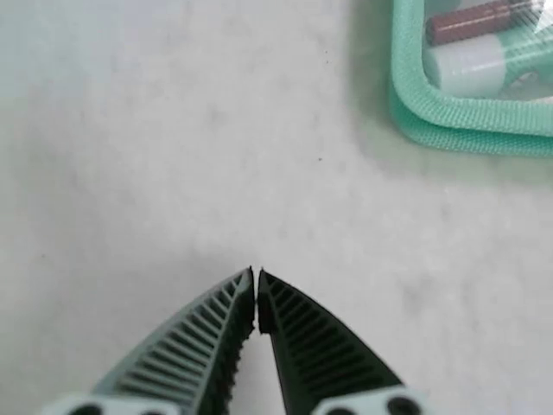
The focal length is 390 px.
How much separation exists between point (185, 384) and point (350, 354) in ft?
0.127

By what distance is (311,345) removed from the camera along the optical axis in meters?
0.098

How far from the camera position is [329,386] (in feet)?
0.284

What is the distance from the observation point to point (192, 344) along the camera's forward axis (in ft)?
0.311

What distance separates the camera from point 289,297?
115mm

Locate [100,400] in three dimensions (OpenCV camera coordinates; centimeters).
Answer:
(-3.1, 3.7, 7.4)

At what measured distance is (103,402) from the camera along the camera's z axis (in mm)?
73

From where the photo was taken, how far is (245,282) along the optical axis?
123mm

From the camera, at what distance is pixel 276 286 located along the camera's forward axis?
4.82 inches

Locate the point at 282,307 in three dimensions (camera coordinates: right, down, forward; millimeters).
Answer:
(4, 30, 112)

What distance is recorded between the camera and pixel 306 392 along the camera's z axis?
0.086 m

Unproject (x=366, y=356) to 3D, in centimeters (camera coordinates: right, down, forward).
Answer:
(2.3, 3.6, 9.3)

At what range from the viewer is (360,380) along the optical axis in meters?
0.088
